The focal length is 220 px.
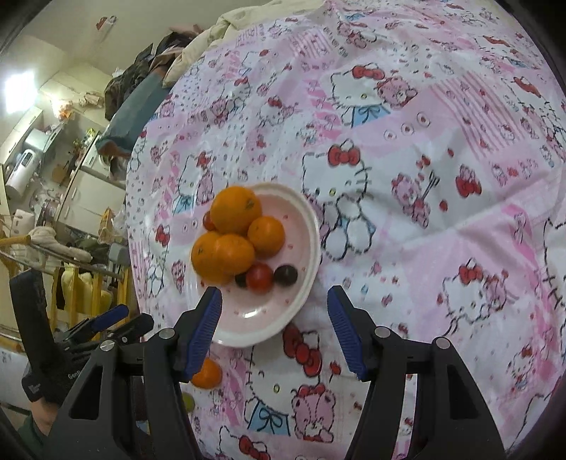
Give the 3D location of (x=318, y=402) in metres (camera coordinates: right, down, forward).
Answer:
(0.041, 0.153, 0.154)

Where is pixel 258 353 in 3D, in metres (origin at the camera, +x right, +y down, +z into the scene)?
(-0.018, 0.131, 0.218)

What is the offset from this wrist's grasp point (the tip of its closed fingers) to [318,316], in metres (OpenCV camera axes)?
(0.040, 0.038, 0.060)

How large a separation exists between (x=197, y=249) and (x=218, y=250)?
4.3 cm

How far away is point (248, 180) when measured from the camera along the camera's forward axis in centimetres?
30.3

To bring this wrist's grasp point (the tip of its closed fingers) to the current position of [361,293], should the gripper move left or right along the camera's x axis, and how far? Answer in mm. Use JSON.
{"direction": "right", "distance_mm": 73}

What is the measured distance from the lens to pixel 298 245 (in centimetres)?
23.1

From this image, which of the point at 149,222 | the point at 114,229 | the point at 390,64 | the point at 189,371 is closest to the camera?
the point at 189,371

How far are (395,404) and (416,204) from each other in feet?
0.57

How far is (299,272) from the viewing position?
21.6cm

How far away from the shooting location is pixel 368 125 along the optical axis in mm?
212

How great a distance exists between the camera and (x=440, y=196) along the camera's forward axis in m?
0.15

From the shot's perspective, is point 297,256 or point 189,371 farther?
point 297,256

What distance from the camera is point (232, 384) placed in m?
0.22

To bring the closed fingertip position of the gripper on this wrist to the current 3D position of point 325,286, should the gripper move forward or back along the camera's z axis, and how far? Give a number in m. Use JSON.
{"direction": "forward", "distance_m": 0.064}

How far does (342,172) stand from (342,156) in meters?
0.02

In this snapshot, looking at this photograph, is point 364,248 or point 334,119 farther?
point 334,119

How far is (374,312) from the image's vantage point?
15.8cm

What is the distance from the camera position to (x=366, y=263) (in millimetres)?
182

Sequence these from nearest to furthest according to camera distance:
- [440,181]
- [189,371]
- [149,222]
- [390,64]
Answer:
[189,371]
[440,181]
[390,64]
[149,222]

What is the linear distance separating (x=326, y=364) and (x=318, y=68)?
1.421ft

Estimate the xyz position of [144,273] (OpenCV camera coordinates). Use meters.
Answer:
(-0.248, 0.072, 0.362)

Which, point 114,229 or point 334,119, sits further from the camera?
point 114,229

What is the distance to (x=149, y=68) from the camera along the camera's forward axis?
1.938 feet

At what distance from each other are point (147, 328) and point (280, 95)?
14.61 inches

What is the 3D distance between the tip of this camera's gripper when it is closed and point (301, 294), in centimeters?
6.4

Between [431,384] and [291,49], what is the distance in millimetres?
500
